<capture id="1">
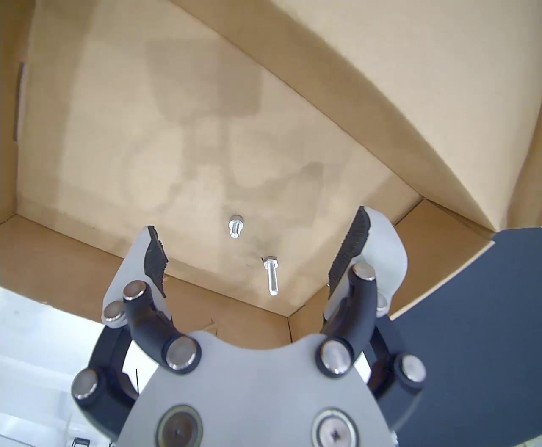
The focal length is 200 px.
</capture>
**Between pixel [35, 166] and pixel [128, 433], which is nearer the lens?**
pixel [128, 433]

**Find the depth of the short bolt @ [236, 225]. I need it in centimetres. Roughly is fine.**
18

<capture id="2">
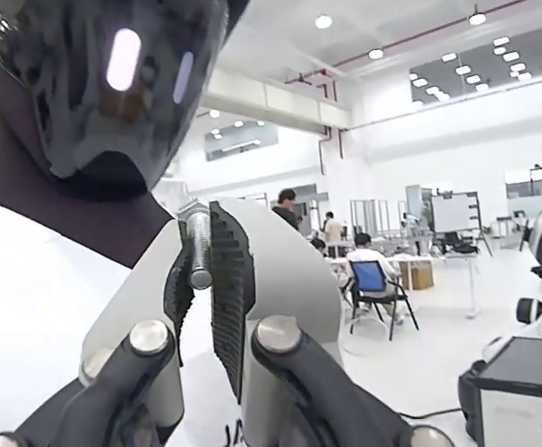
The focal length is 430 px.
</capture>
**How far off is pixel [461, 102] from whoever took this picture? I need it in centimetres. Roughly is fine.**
665

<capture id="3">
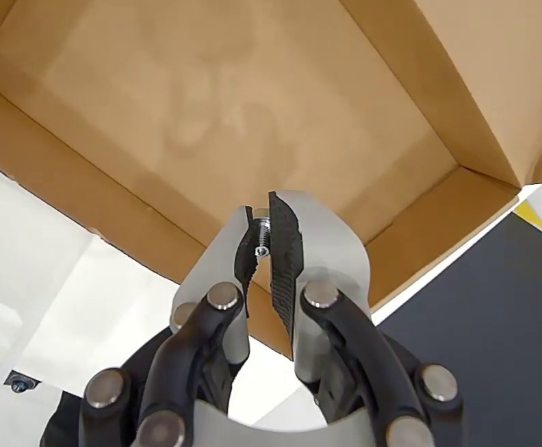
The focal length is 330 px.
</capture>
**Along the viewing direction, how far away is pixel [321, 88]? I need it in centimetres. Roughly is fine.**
23

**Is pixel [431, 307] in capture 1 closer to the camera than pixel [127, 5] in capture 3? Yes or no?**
no

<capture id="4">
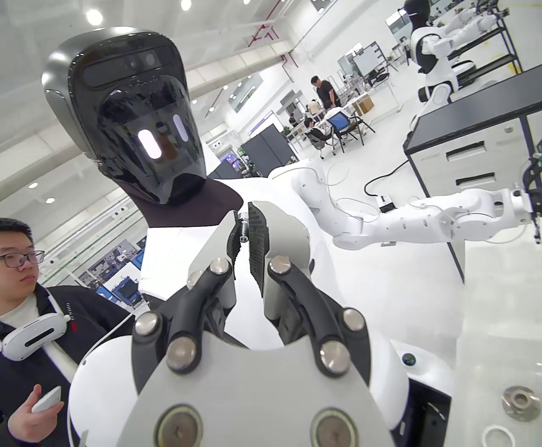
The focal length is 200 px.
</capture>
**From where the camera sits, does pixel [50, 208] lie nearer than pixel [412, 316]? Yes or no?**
no

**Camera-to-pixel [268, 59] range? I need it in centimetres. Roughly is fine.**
591

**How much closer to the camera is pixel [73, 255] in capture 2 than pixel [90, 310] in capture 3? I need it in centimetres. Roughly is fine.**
6

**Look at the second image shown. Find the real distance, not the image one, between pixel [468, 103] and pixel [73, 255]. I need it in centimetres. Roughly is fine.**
726

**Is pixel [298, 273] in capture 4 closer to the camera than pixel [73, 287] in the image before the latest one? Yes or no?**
yes

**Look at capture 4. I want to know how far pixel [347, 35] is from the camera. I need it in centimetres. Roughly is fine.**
513

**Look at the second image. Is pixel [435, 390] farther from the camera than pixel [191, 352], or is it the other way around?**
pixel [435, 390]

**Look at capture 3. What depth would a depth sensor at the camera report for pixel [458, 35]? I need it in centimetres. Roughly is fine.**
16

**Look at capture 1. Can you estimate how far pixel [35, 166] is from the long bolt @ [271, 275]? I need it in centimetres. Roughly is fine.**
21

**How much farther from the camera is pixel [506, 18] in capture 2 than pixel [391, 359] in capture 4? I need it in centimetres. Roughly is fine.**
557

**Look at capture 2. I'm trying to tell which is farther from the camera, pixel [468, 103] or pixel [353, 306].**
pixel [468, 103]

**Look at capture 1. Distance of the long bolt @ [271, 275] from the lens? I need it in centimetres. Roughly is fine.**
19

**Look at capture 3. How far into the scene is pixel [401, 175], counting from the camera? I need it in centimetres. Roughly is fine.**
26

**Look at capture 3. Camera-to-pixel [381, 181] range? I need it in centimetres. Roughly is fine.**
27

